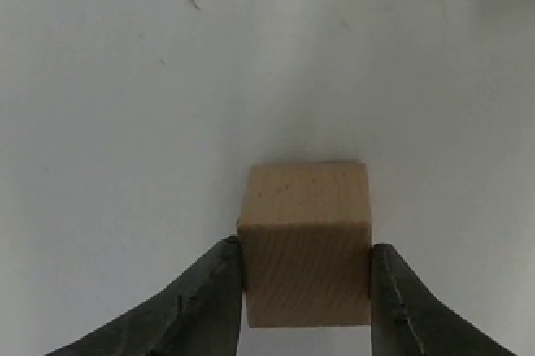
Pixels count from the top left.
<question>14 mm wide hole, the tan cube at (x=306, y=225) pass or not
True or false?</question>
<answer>false</answer>
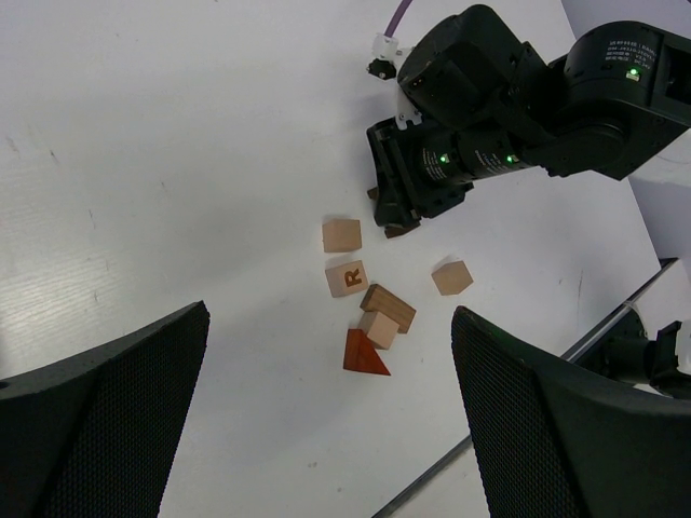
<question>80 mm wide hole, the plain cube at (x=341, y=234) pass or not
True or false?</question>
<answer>true</answer>
